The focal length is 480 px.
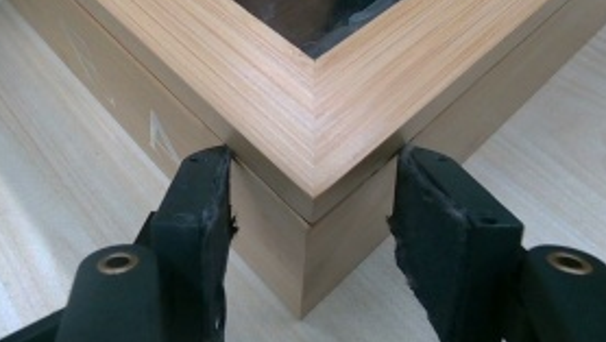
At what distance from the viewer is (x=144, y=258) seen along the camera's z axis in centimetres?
6.5

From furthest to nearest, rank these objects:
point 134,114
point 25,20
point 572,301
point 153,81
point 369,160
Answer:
point 25,20, point 134,114, point 153,81, point 369,160, point 572,301

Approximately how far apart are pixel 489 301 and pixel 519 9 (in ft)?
0.239

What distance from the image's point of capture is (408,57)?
0.103 metres

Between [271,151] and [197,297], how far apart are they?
1.08 inches

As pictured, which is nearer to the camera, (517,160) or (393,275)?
(393,275)

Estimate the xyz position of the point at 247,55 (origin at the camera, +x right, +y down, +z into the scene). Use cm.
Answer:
(-1.2, -2.5, 10.1)

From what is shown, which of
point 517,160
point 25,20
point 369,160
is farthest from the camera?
point 25,20

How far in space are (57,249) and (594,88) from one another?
0.764ft

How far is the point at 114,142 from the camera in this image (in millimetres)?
193

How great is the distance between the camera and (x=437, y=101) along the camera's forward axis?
10.0 cm

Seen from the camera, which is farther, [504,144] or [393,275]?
[504,144]

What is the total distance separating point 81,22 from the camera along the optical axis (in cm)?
13.0

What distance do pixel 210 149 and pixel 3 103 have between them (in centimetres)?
16.3

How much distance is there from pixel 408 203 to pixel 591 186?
0.458 ft

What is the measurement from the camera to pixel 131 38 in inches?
3.78

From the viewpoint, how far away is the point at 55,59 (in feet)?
0.709

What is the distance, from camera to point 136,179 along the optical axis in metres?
0.185

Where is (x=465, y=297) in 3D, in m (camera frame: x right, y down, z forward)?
(0.024, 0.018, 0.072)

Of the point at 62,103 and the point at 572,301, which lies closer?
the point at 572,301

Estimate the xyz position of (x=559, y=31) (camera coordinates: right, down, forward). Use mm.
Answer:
(79, -43, 149)

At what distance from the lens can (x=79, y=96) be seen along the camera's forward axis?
0.672 ft

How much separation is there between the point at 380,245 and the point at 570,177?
0.270 feet
